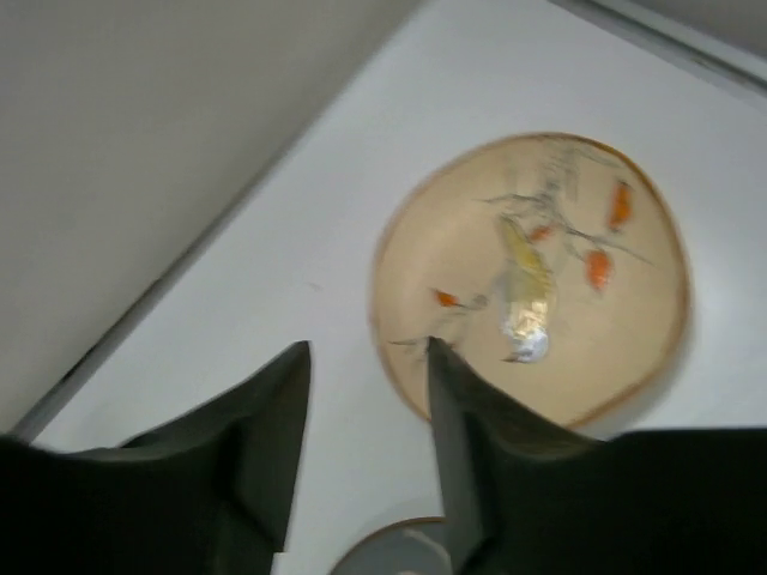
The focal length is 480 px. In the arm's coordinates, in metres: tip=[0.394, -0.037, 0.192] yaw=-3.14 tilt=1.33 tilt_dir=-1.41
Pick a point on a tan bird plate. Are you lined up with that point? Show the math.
Tan bird plate: at (533, 256)
Where the gripper would land if lowered straight down: (532, 416)
Offset right in the picture ≈ 0.015 m
Offset up in the picture ≈ 0.098 m
Picture right, in the arm's axes = (cos(yaw), sin(yaw)) = (cos(-3.14), sin(-3.14)) = (-1.000, -0.002)
Picture up, in the arm's axes = (-sin(yaw), cos(yaw)) = (0.002, -1.000)
Move = offset right * picture right + offset up * picture up = 0.015 * (-1.000, -0.002) + 0.098 * (0.002, -1.000) = (-0.015, -0.098) m
Target = tip + move = (0.394, -0.037) + (-0.015, -0.098) = (0.379, -0.135) m
Length of the move = sqrt((-0.015)^2 + (-0.098)^2) = 0.099 m
Lined up (within 0.02 m)? 0.099 >= 0.02, so no
